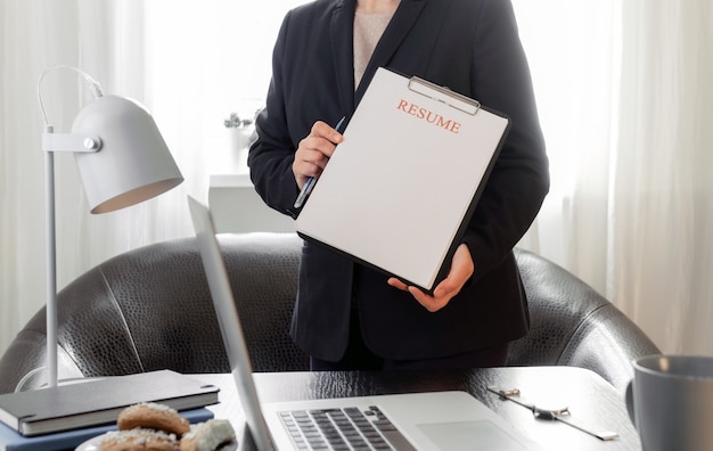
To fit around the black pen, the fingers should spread 0.01m.
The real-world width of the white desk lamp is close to 0.17m.
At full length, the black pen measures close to 0.16m.
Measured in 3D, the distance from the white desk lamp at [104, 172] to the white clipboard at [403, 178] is 0.47m.
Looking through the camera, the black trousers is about 2.38m away.
